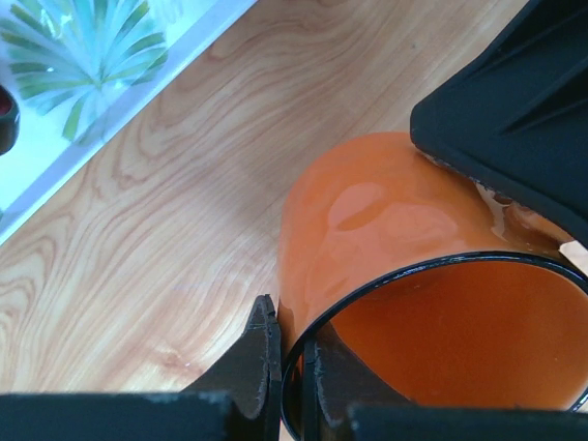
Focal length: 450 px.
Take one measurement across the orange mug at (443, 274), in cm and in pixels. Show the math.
Real size ≈ 7.2 cm
Opposite edges: (279, 292), (569, 261)
Apparent size = √((569 − 279)² + (292 − 261)²) = 292 px
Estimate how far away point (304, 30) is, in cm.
19.4
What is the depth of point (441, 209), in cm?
11.0
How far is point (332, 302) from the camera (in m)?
0.104
